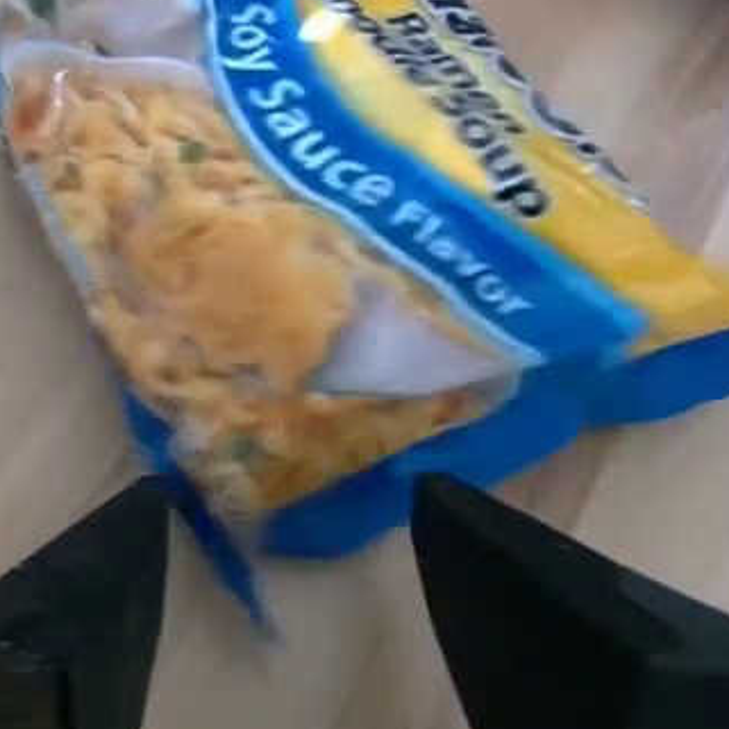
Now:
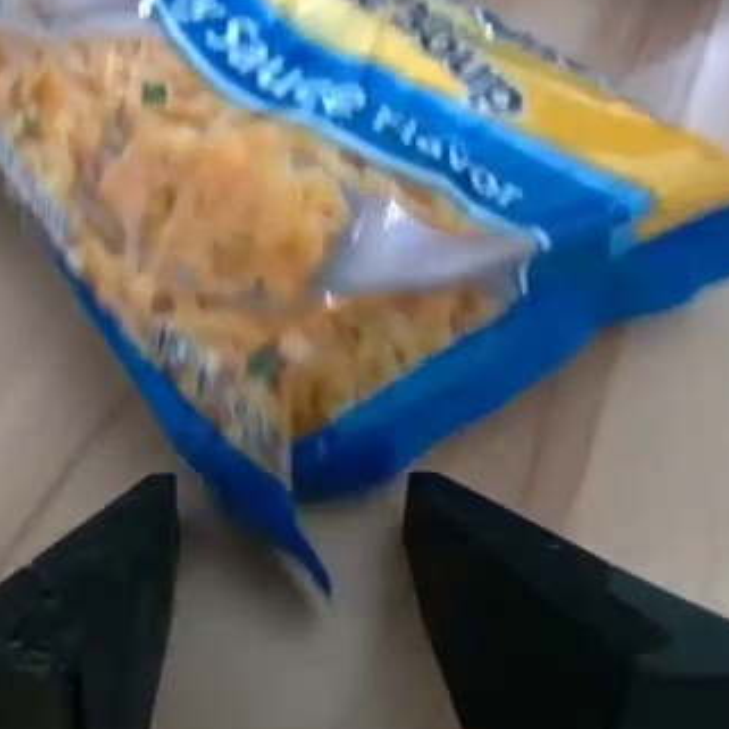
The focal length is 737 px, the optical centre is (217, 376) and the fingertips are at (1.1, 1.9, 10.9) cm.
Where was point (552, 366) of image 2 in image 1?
[537, 458]
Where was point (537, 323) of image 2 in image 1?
[524, 422]
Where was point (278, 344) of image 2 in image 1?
[260, 432]
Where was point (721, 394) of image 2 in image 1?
[700, 498]
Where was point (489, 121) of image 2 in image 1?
[508, 225]
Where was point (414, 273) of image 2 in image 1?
[400, 378]
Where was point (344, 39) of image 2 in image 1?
[383, 117]
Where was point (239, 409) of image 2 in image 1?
[217, 484]
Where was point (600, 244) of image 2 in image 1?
[593, 359]
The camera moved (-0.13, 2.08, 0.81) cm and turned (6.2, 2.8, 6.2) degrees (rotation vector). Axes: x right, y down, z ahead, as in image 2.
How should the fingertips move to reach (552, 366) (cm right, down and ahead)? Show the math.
Same point in image 1: (537, 458)
Lens distortion: small
With the camera's turn undone = (537, 458) rotated by (-6.2, -2.8, -6.2) degrees = (511, 504)
Parallax in y = 504 - 366 = 138 px
Pixels from centre = 504 - 376 = 128 px
Depth = (focal length * move down - pixels from centre * move ahead) / parallax = (737 * 2.08 - 128 * 0.81) / 138 = (1532.96 - 103.68) / 138 = 1429.28 / 138 = 10.4 cm
Right of the camera = (x - centre x) * depth / focal length = (552 - 217) * 10.4 / 737 = 4.7 cm
Down from the camera = (y - centre y) * depth / focal length = (366 - 376) * 10.4 / 737 = -0.1 cm
Offset = (right, down, depth) - fingertips = (4.7, -0.1, 10.4) - (1.1, 1.9, 10.9) = (3.6, -2.0, -0.5) cm
Between the fingers? no
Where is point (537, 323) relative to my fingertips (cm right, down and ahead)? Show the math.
Same point in image 1: (524, 422)
Lens distortion: small
With the camera's turn undone = (524, 422) rotated by (-6.2, -2.8, -6.2) degrees = (493, 470)
Parallax in y = 470 - 323 = 147 px
Pixels from centre = 470 - 376 = 94 px
Depth = (focal length * move down - pixels from centre * move ahead) / parallax = (737 * 2.08 - 94 * 0.81) / 147 = (1532.96 - 76.14) / 147 = 1456.82 / 147 = 9.9 cm
Right of the camera = (x - centre x) * depth / focal length = (537 - 217) * 9.9 / 737 = 4.3 cm
Down from the camera = (y - centre y) * depth / focal length = (323 - 376) * 9.9 / 737 = -0.7 cm
Offset = (right, down, depth) - fingertips = (4.3, -0.7, 9.9) - (1.1, 1.9, 10.9) = (3.2, -2.6, -1.0) cm
Between the fingers? no
